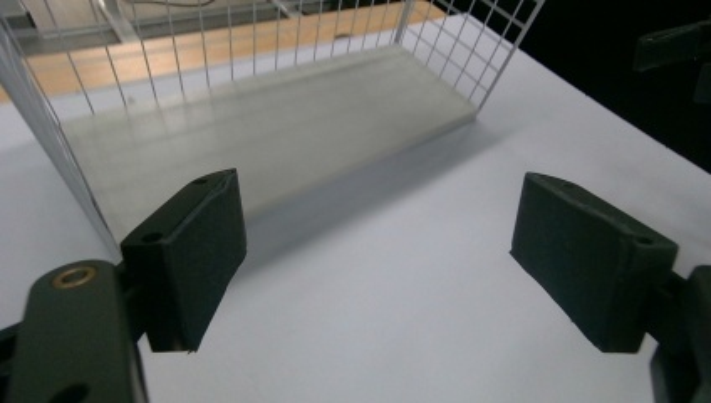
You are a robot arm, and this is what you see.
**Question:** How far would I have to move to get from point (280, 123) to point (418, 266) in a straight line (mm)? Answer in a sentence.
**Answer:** From point (280, 123) to point (418, 266) it is 183 mm.

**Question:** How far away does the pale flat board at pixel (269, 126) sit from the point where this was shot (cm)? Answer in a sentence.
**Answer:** The pale flat board at pixel (269, 126) lies at roughly 33.9 cm from the camera.

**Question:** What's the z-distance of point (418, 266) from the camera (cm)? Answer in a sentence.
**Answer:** Point (418, 266) sits 30.0 cm from the camera.

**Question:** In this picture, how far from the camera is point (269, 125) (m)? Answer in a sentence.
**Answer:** In this image, the depth of point (269, 125) is roughly 0.341 m.

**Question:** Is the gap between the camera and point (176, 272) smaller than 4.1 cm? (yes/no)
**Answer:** No.

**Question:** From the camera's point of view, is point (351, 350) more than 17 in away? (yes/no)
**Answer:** No.

